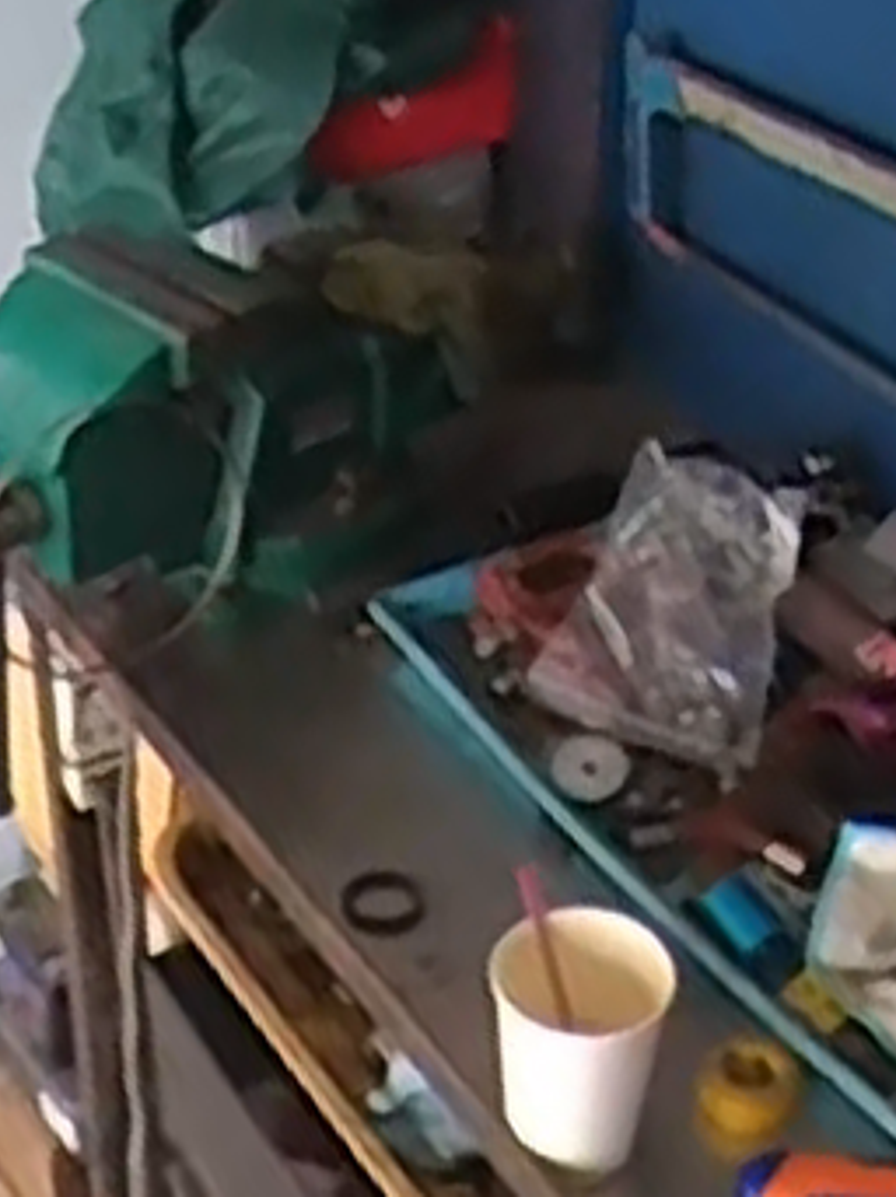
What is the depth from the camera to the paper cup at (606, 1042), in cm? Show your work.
Edge pixels: (585, 905), (585, 1175)
True span parallel to the image plane ≈ 10.7 cm
Span in pixels = 1175 - 905 = 270 px
Focal length ≈ 2130 px
Depth = focal length · true span / span in pixels = 2130 · 10.7 / 270 = 84.4 cm
